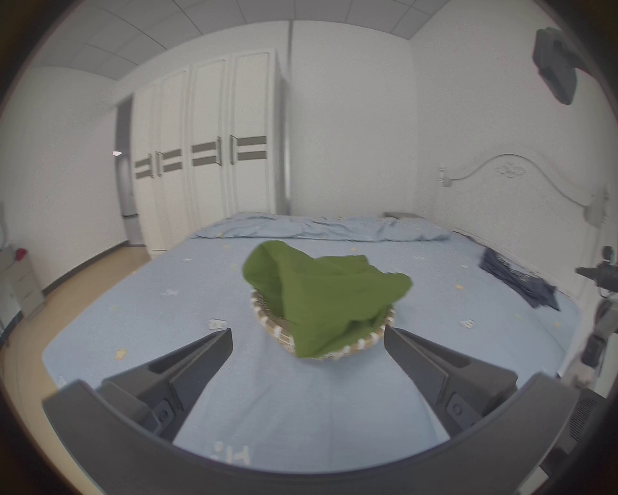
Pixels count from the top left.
distance from the surface at 380,237 to the surface at 367,175 is roughly 1.20 metres
distance from the surface at 164,279 to the surface at 342,193 is roughly 1.78 metres
distance from the surface at 339,373 to the surface at 414,122 is roughly 2.46 metres
